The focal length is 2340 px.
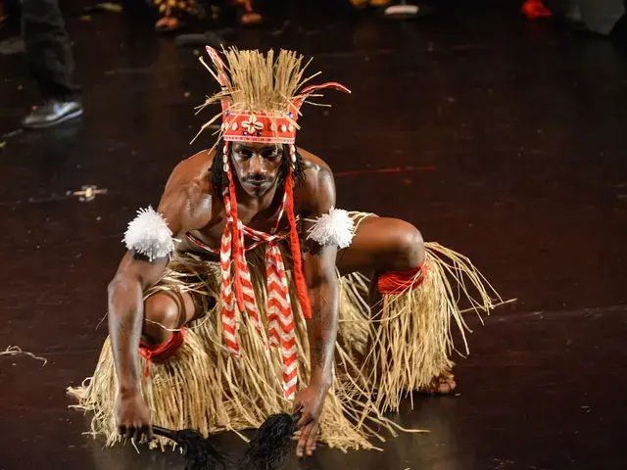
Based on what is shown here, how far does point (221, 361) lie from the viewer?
5.21 metres

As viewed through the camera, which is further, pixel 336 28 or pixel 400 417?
pixel 336 28

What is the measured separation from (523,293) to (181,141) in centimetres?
258

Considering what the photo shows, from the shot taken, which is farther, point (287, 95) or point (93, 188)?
point (93, 188)

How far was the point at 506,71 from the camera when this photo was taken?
9.73 m

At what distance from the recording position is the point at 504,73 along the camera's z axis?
31.8 ft

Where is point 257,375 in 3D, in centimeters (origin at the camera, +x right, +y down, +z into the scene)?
(-13, 32, 523)

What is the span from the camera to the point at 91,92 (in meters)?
9.65

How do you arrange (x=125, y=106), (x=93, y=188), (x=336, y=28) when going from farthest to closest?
(x=336, y=28), (x=125, y=106), (x=93, y=188)

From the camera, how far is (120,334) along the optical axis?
4496 millimetres

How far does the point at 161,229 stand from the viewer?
15.1 ft

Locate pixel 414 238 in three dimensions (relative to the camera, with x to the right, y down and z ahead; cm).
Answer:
(23, 1, 521)

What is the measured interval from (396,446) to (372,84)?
15.5ft

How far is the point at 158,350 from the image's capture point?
493 centimetres

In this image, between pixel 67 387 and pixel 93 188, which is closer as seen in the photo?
pixel 67 387

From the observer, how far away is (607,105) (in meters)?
8.83

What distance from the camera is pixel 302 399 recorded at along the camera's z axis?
470 cm

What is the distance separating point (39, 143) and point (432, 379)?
3.59 metres

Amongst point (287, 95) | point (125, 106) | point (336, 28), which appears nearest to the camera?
point (287, 95)

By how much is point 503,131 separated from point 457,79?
1.16 metres

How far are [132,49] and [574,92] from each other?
2533 millimetres

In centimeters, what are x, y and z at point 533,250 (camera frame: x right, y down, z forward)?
(62, 4, 663)

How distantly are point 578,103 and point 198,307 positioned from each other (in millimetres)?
4006
